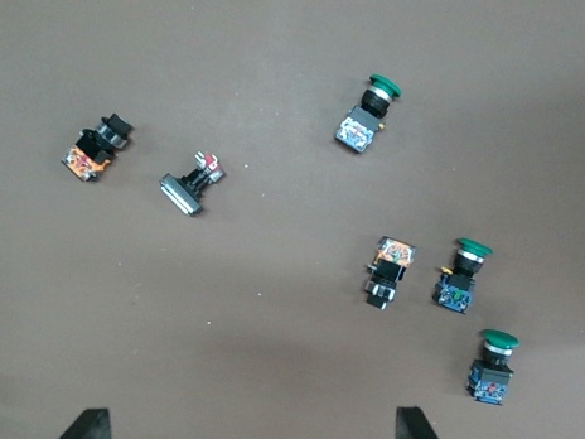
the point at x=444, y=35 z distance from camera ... 54.6 cm
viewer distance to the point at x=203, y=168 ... 53.1 cm
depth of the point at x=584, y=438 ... 57.2 cm
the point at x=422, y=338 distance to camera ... 56.3 cm
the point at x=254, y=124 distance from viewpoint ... 54.8 cm
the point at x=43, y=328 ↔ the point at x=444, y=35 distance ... 56.3 cm
